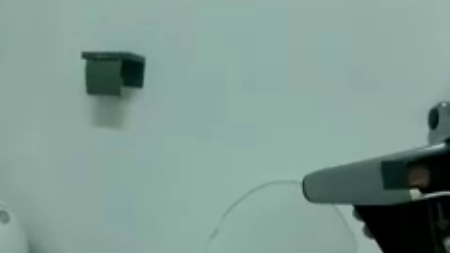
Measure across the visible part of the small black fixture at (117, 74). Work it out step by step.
Real span ≈ 19.1 cm
Endpoints: (85, 74), (144, 74)
Span in pixels = 144 − 85 = 59 px
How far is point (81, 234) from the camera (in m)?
1.067
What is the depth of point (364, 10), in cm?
75.6
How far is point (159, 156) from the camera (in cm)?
94.9
